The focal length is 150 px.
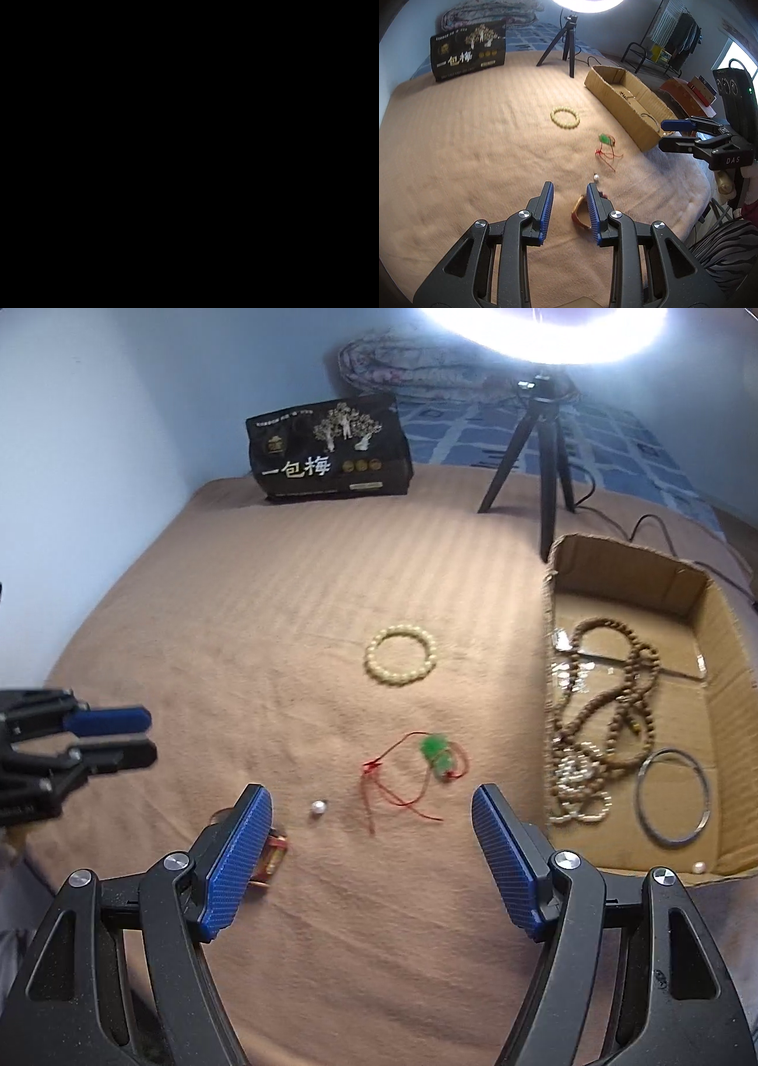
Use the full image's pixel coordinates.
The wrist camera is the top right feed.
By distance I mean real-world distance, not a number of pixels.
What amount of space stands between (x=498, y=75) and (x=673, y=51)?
2.658 m

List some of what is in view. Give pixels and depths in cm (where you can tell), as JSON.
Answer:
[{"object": "amber bangle", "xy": [580, 214]}, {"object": "ring-light tripod", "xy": [568, 45]}, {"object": "cream bead bracelet", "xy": [565, 118]}, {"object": "cardboard box", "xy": [618, 104], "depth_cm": 30.5}, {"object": "black printed bag", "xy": [467, 53], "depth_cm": 26.7}, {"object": "small pearl", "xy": [596, 177], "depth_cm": 23.3}]

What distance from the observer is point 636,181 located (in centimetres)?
25.2

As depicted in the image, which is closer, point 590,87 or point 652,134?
point 652,134

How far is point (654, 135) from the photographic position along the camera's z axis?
254 millimetres

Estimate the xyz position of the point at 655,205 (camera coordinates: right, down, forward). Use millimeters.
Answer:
(169, 109, 233)

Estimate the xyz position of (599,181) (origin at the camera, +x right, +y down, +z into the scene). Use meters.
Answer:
(0.050, 0.053, 0.234)

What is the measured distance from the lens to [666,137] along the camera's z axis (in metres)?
0.134

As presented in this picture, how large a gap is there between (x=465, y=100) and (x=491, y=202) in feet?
0.785

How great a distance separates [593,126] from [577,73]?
24.5 cm

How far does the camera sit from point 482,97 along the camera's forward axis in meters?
0.272

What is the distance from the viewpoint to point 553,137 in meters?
0.260

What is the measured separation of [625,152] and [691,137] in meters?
0.170

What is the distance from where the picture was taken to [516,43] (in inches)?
21.18

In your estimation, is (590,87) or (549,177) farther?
(590,87)

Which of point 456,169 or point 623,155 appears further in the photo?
point 623,155

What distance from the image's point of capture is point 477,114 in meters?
0.245

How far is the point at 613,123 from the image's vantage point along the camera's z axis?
0.324m
